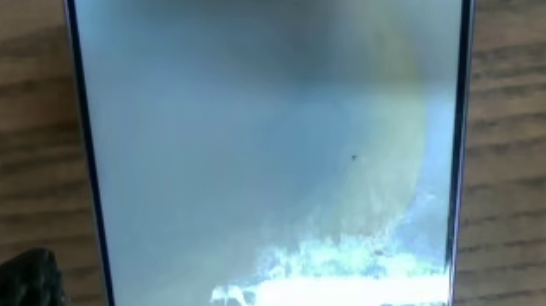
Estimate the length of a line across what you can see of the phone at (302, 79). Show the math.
Real span ≈ 7.6 cm
Edge pixels: (78, 79), (465, 79)
Span in the image = 465 - 78 = 387 px
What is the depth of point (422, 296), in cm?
12.4
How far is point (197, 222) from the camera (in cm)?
11.7
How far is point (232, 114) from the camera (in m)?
0.111
